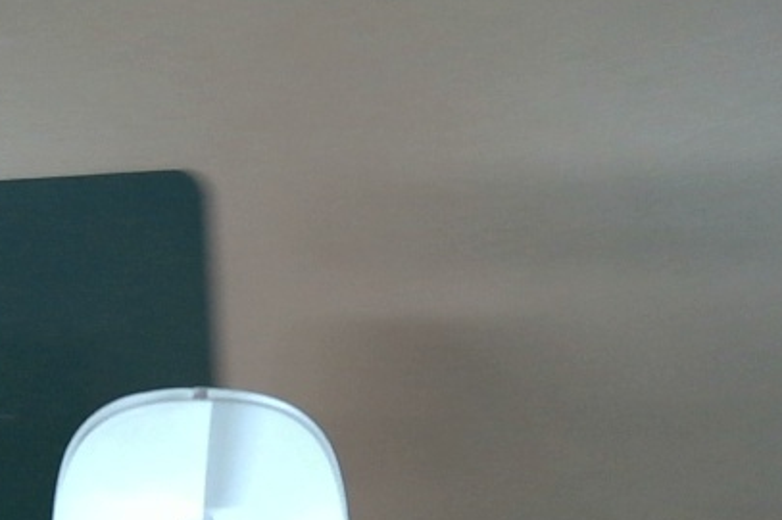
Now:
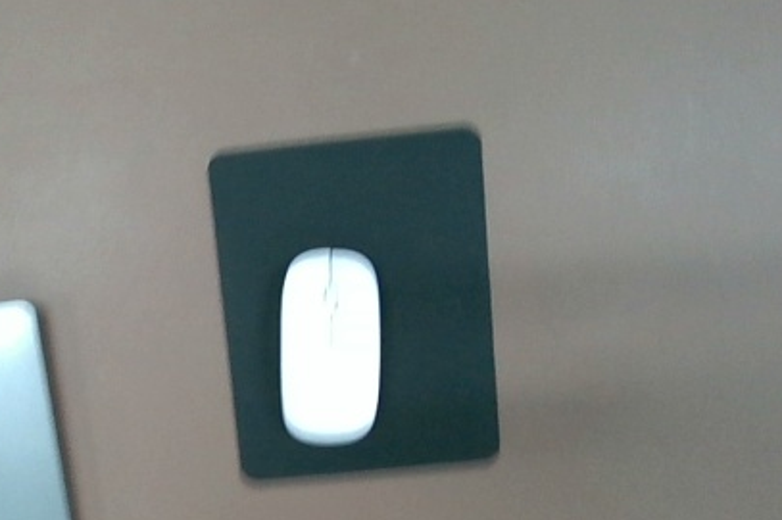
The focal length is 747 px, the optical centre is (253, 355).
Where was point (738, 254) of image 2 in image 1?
[632, 399]
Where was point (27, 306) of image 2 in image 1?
out of view
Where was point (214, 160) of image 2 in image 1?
out of view
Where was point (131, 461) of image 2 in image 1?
out of view
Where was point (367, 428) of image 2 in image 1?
out of view
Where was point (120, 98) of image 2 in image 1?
out of view
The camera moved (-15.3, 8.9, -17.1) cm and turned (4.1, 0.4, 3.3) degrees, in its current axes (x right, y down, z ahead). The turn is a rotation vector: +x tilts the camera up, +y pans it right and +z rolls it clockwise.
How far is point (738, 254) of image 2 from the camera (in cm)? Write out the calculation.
Match in image 1: (632, 399)
Lens distortion: small
With the camera's turn undone = (632, 399) rotated by (-4.1, -0.4, -3.3) degrees = (631, 431)
Shift in y = 431 - 254 = 177 px
Pixels from centre = 431 - 355 = 76 px
Depth = (focal length · move down - pixels from centre · move ahead) / shift = (747 · 8.9 - 76 · (-17.1)) / 177 = (6648.3 - (-1299.6)) / 177 = 7947.9 / 177 = 44.9 cm
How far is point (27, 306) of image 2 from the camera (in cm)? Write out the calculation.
Match in image 1: out of view, so can't triangulate
Depth ≈ 46.2 cm
